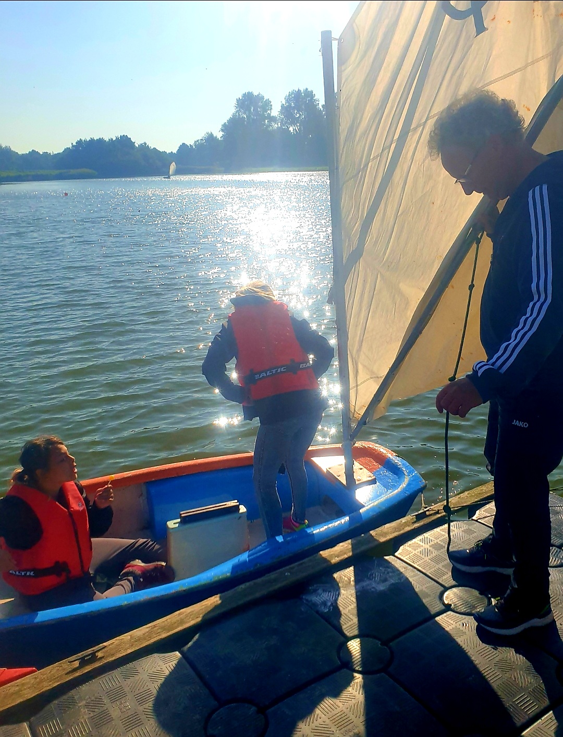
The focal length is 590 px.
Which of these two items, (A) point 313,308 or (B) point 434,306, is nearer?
(B) point 434,306

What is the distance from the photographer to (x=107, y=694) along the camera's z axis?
2.44m

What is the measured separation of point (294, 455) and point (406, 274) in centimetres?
143

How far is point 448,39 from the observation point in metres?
2.58

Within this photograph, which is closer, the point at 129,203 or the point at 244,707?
the point at 244,707

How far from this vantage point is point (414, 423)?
24.8ft

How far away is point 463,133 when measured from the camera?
2123mm

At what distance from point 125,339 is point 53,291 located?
180 inches

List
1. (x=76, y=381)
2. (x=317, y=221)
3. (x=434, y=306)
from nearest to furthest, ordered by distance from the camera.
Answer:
(x=434, y=306) < (x=76, y=381) < (x=317, y=221)

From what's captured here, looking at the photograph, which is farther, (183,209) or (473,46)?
(183,209)

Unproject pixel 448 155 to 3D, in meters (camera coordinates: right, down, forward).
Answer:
(0.62, -0.79, 2.20)

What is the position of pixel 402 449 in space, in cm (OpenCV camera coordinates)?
(142, 95, 693)

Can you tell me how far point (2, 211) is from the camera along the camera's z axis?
40.2m

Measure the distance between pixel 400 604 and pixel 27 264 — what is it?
59.2ft

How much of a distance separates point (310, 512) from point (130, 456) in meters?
3.08

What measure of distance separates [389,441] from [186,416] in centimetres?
281

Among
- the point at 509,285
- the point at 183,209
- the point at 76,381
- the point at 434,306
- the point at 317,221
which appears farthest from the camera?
the point at 183,209

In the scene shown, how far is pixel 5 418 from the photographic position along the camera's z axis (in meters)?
8.05

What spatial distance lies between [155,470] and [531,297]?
140 inches

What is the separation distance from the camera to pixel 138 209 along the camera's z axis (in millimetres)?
43438

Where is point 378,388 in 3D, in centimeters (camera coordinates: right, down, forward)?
(58, 12, 357)

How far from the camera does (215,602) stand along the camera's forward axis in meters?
2.92

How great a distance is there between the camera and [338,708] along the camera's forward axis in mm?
2262
